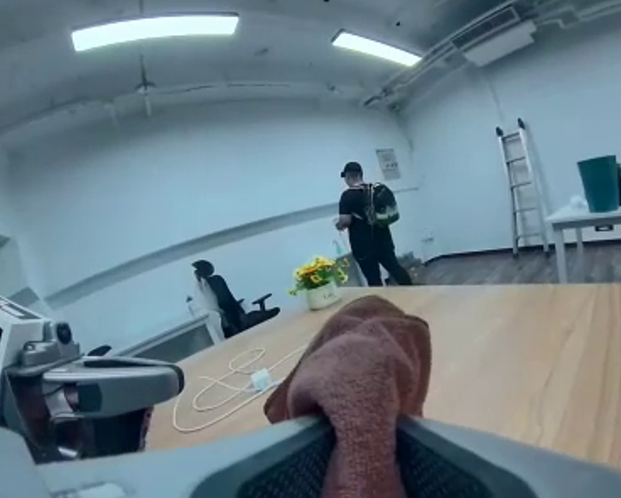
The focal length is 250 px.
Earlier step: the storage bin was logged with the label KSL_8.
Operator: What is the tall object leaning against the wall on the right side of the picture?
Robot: It is a ladder.
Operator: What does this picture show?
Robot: A gripper holds a brown cloth over a wooden table with a white cable and a pot of yellow flowers, while a person with a backpack stands in the room behind.
Operator: What's the z-distance of the brown cloth @ x=368, y=358 from the camera? Reply in plain English.
Robot: From the lens, the brown cloth @ x=368, y=358 is about 0.3 ft away.
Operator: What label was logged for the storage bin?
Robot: KSL_8
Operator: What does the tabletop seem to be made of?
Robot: Light wood or wood laminate
